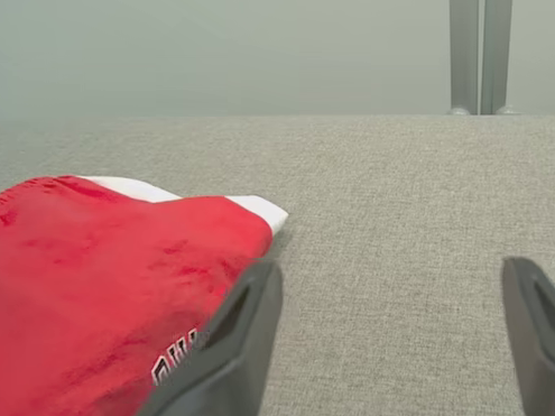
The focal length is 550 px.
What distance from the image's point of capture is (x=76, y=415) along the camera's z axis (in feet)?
0.65

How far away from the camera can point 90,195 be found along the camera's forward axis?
31.9 cm

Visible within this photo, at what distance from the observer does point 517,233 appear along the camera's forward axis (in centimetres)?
28.8

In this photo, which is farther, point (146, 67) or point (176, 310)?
point (146, 67)

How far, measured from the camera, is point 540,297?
0.293ft

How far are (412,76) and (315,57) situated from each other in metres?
0.13

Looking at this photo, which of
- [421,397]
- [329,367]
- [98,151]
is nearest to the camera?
[421,397]

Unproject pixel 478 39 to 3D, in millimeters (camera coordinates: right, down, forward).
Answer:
(254, -214, 681)

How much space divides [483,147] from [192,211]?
0.21 m

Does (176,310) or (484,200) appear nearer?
(176,310)

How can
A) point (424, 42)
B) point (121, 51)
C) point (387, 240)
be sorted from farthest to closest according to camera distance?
point (121, 51), point (424, 42), point (387, 240)

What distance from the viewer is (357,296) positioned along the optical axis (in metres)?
0.28

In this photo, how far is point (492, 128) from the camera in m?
0.41

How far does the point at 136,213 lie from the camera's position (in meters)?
0.29

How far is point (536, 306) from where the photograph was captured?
87 mm

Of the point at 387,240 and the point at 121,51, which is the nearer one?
the point at 387,240

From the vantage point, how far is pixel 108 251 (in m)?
0.26

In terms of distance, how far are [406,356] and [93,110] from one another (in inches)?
32.26

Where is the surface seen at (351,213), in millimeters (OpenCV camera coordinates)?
(45, 4, 334)

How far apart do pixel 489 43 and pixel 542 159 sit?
380 millimetres

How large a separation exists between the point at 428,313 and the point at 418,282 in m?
0.02

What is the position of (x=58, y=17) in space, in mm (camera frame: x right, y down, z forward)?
(-311, -275, 870)

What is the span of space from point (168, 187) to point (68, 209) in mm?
114
